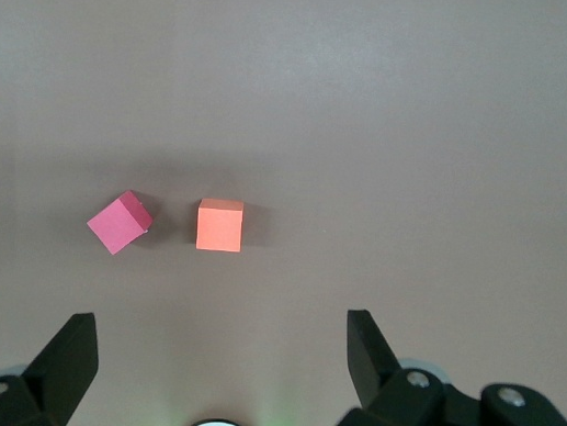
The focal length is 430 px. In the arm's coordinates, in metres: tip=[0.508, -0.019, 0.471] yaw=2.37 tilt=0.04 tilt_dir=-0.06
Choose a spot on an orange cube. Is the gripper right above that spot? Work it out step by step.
Orange cube: at (219, 222)
Spot straight below the gripper: (248, 159)
Gap right in the image: about -0.040 m
Gap up in the image: about -0.079 m
Image right, in the arm's axes = (cos(yaw), sin(yaw)) = (cos(2.37), sin(2.37)) = (-0.717, 0.697)
Image up, in the arm's axes = (-sin(yaw), cos(yaw)) = (-0.697, -0.717)
Move = gap right * image right + gap up * image up = -0.040 * (-0.717, 0.697) + (-0.079) * (-0.697, -0.717) = (0.084, 0.029) m
Goal = tip + move = (0.508, -0.019) + (0.084, 0.029) = (0.592, 0.010) m
Length of the move = sqrt(0.084^2 + 0.029^2) = 0.089 m
Lined up (within 0.02 m)? 0.089 >= 0.02, so no
